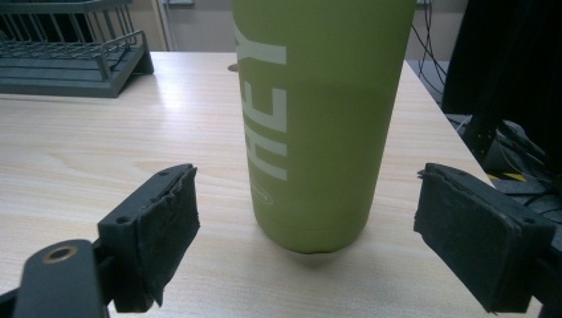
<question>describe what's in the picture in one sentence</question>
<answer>A green bottle with pale lettering stands on a light wood-grain table between two dark gripper fingers, with a dark wire rack at the back left and cables at the right.</answer>
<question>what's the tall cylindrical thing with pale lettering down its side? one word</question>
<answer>bottle</answer>
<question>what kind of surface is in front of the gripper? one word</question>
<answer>table</answer>
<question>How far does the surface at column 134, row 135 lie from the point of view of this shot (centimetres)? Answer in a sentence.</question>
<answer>The image puts the surface at column 134, row 135 at a depth of 27.3 cm.</answer>
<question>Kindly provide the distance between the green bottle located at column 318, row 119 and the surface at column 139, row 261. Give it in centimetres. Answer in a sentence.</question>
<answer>A straight line from the green bottle located at column 318, row 119 to the surface at column 139, row 261 would be 7.5 cm long.</answer>
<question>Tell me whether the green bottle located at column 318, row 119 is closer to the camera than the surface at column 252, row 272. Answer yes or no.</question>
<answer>Yes</answer>
